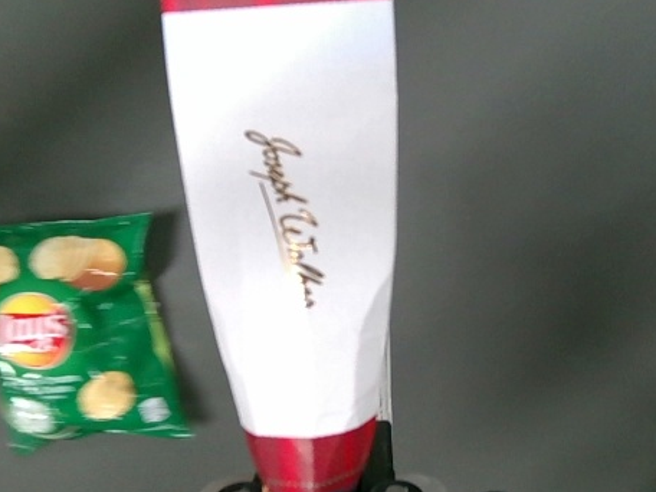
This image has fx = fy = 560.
box visible? Yes.
is the point at [403, 281] behind the point at [276, 397] depth-wise Yes.
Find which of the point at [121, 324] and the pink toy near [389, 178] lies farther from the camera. Pink toy not found.
